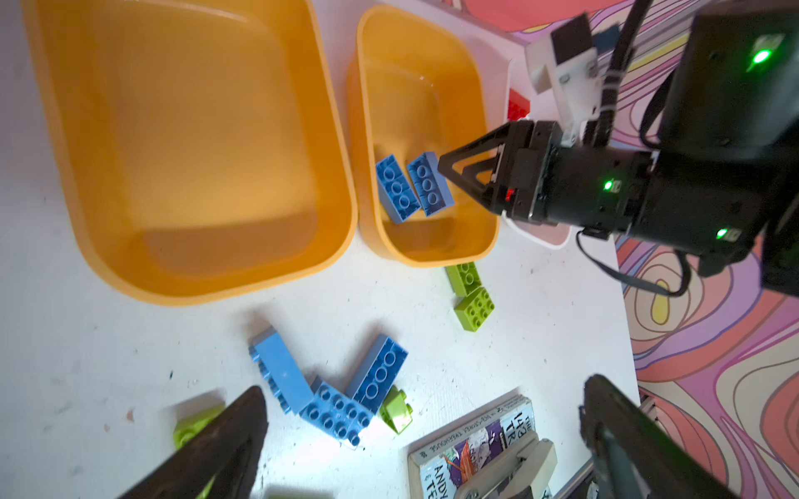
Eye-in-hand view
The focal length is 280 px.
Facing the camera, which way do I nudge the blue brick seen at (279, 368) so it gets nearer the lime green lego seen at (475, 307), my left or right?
left

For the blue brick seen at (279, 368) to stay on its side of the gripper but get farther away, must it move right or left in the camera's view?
left

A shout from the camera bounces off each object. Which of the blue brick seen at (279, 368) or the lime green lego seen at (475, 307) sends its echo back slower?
the lime green lego

